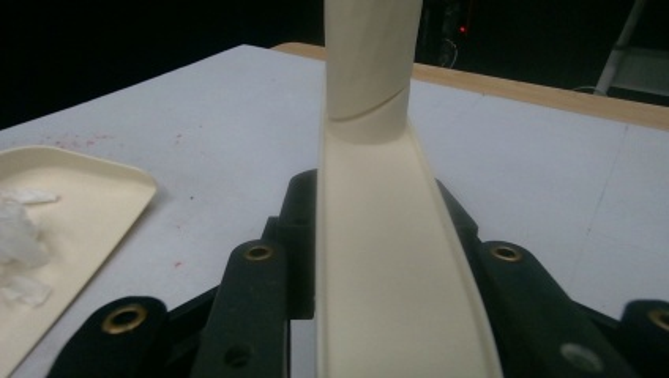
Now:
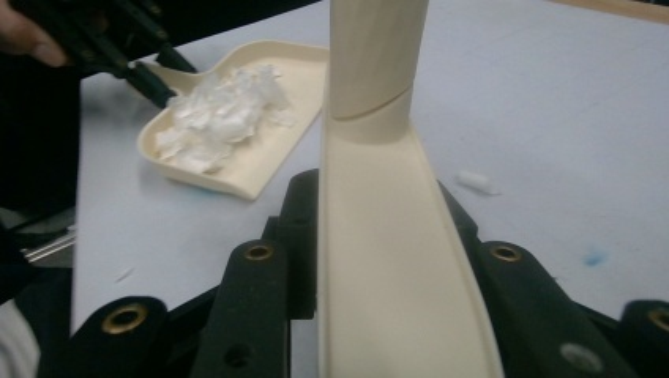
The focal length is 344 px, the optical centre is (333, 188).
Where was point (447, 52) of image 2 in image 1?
[276, 127]
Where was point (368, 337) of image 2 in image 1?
moved
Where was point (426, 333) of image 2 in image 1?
moved
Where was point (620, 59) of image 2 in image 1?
[421, 120]
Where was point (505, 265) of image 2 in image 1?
on the gripper
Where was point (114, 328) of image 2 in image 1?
on the gripper
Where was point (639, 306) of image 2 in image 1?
on the gripper
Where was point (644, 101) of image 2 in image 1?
[441, 160]
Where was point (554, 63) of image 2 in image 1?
hidden
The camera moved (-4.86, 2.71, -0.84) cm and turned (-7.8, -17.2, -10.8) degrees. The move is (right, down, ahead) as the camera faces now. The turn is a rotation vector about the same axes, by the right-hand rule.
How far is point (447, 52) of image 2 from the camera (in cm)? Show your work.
In image 1: (276, 127)
Lens distortion: small
Corrected for the turn = (276, 127) rotated by (7.8, 17.2, 10.8) degrees = (397, 77)
Shift in x = 397 - 447 = -50 px
Pixels from centre = 397 - 333 = 64 px
Depth = (focal length * move right - pixels from centre * move ahead) / shift = (344 * (-4.86) - 64 * (-0.84)) / (-50) = (-1671.84 - (-53.76)) / (-50) = -1618.08 / (-50) = 32.4 cm
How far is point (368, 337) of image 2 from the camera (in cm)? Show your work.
In image 1: it moved, so can't triangulate
Depth ~ 5.9 cm
